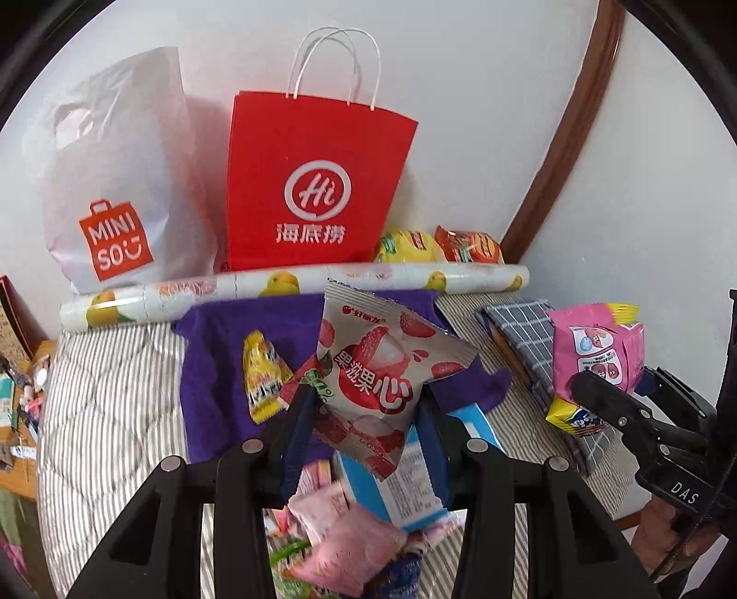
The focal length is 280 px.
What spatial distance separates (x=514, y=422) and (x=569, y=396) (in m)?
0.253

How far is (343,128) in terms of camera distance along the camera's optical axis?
0.271 m

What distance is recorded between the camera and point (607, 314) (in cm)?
12.4

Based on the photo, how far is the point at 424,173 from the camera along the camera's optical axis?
480 mm

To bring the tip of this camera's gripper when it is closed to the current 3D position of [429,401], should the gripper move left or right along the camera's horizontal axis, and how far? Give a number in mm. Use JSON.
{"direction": "right", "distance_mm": 26}

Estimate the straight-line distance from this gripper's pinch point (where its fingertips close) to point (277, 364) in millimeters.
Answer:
161

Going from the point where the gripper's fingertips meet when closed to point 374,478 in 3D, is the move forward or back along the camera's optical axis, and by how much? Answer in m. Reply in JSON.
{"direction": "forward", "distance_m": 0.065}

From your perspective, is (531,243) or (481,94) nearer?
(481,94)

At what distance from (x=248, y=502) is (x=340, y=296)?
8.7cm

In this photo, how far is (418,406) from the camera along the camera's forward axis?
0.355 feet

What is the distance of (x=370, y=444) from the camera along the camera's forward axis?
0.114m

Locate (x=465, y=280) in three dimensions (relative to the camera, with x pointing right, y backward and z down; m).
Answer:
(0.183, -0.483, -0.071)

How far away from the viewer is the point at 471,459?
7.2cm

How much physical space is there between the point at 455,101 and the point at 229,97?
370 millimetres

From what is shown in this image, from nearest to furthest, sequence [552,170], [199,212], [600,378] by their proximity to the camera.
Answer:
[600,378]
[199,212]
[552,170]

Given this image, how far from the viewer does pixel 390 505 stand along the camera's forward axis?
0.598ft

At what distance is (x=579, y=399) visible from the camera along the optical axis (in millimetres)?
116

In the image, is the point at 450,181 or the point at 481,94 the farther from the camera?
the point at 450,181

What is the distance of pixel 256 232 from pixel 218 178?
12.3 cm

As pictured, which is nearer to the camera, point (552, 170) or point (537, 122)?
point (537, 122)

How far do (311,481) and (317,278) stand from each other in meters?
0.247

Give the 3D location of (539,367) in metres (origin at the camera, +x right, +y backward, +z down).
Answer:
(0.269, -0.369, 0.073)

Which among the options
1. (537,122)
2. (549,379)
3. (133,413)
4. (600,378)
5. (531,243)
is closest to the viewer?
(600,378)

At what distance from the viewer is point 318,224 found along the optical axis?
1.193ft

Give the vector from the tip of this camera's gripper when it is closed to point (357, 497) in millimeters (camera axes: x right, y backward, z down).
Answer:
(-4, -52, 98)

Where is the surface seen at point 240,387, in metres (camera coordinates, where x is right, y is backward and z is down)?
(-0.132, -0.277, 0.071)

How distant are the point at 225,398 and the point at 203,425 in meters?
0.050
